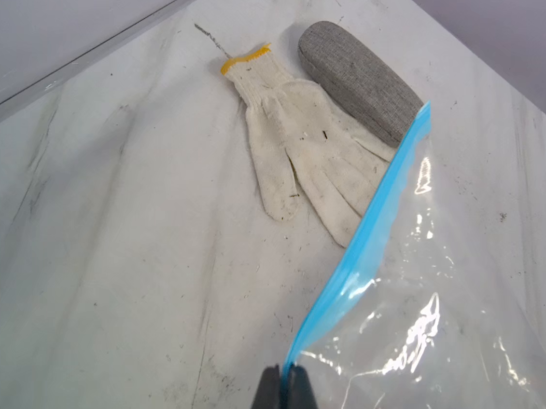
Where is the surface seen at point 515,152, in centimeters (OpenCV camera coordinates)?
(30.3, -6.1, 39.2)

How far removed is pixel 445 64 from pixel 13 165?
0.48 metres

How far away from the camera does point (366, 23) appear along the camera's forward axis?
0.41m

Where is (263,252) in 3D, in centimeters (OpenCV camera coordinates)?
(-0.8, 3.8, 28.0)

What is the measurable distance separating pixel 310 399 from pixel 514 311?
327mm

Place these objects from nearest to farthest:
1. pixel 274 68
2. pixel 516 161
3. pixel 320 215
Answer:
pixel 320 215 → pixel 274 68 → pixel 516 161

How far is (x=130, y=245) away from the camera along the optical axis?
25.9 cm

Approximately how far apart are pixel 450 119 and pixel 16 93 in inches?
17.73

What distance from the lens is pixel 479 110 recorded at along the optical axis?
40.3cm

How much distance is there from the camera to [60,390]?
0.721 ft

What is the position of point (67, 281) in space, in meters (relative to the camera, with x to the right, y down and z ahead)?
(-0.147, 0.052, 0.242)

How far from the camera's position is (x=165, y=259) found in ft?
0.86

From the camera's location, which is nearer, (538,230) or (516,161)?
(538,230)

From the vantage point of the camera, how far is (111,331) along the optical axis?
0.24 m

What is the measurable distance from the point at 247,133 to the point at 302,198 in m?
0.08

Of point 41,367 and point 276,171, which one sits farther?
point 276,171

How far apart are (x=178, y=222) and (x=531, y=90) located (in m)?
0.54

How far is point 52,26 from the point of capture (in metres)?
0.28

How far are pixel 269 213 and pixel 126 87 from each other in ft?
0.56

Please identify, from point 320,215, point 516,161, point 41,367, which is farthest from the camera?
point 516,161

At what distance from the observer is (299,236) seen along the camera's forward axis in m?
0.29

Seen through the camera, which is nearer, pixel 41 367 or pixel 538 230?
pixel 41 367

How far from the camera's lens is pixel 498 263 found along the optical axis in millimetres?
328
